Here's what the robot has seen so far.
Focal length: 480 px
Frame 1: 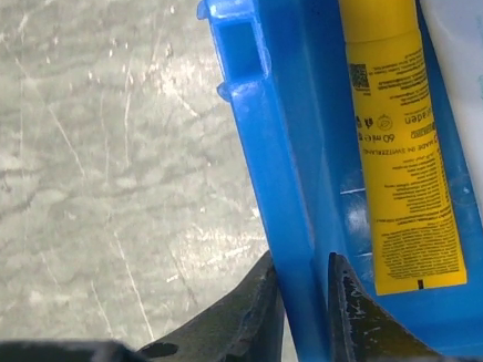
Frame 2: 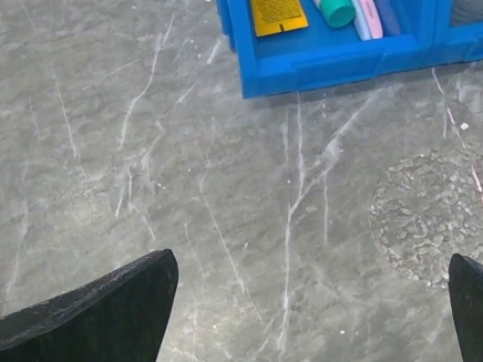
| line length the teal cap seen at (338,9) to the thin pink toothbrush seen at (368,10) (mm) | 36 |
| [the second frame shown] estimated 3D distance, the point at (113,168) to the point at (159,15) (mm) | 146 |
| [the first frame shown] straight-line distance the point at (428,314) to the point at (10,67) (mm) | 234 |
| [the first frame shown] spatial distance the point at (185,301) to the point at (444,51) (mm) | 184 |
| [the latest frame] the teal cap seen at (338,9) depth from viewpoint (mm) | 408 |
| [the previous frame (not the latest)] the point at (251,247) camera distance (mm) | 251 |
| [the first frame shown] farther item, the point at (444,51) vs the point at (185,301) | point at (185,301) |
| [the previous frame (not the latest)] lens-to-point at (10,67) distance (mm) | 240 |
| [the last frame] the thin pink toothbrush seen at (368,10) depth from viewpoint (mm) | 424 |
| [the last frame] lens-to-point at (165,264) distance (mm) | 148 |
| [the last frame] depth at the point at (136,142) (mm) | 407 |
